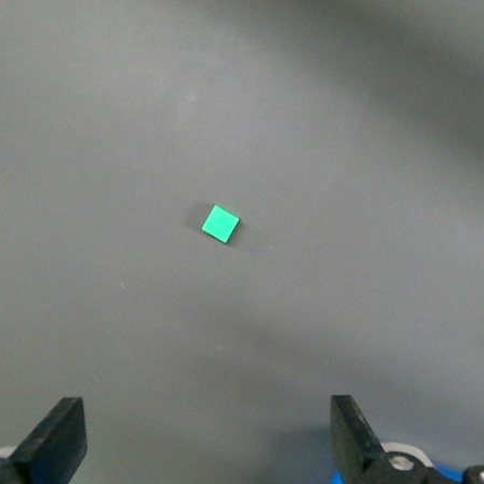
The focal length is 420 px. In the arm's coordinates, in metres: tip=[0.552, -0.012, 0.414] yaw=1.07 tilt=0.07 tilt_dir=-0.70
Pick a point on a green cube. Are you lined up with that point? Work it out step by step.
Green cube: pixel (221, 223)
Where the gripper would land: (232, 261)
Gap right in the picture ≈ -0.013 m
Gap up in the picture ≈ 0.055 m
Picture right, in the arm's axes = (cos(yaw), sin(yaw)) = (cos(1.07), sin(1.07)) = (0.480, 0.877)
Picture up, in the arm's axes = (-sin(yaw), cos(yaw)) = (-0.877, 0.480)
Move = gap right × picture right + gap up × picture up = -0.013 × (0.480, 0.877) + 0.055 × (-0.877, 0.480) = (-0.054, 0.015) m
Target = tip + move = (0.552, -0.012) + (-0.054, 0.015) = (0.498, 0.003) m
Length of the move = √((-0.054)² + 0.015²) = 0.056 m
Lined up (within 0.02 m)? 0.056 ≥ 0.02, so no
